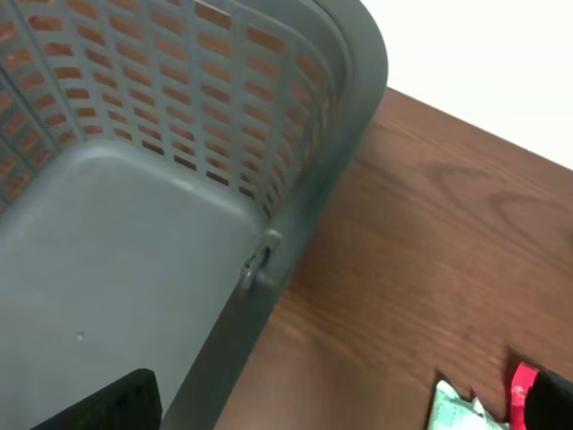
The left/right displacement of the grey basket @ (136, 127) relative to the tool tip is 7.9 inches to the left.
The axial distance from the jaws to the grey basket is 14.4 inches.
